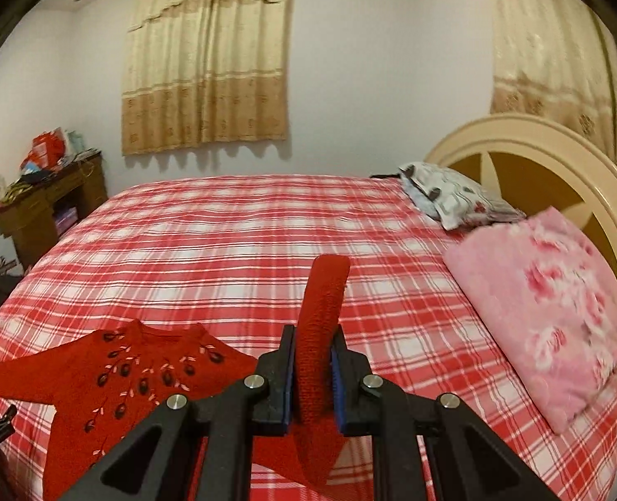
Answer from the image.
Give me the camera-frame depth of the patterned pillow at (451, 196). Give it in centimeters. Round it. 80 cm or so.
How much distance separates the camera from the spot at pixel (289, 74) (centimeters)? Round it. 160 cm or so.
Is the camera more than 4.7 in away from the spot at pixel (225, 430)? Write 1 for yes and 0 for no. 0
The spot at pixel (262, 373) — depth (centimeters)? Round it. The depth is 8 cm.
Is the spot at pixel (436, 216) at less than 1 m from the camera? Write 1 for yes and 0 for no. 1
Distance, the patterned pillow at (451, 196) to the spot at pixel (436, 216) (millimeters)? I get 97 mm.
